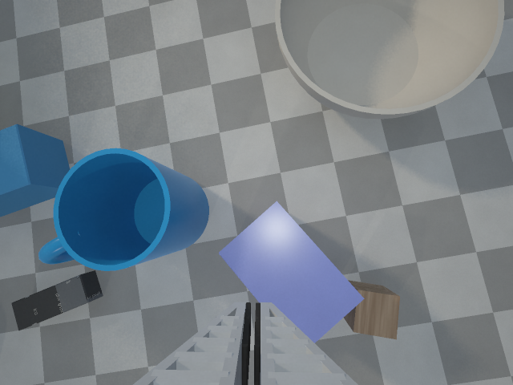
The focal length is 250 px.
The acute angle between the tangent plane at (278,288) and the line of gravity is 90 deg.
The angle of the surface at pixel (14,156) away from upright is 90 deg.
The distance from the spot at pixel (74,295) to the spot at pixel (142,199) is 0.088 m.
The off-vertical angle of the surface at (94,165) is 0 deg.
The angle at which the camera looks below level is 83 deg.
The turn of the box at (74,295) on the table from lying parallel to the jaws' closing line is 23 deg.
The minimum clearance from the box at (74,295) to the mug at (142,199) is 0.021 m.
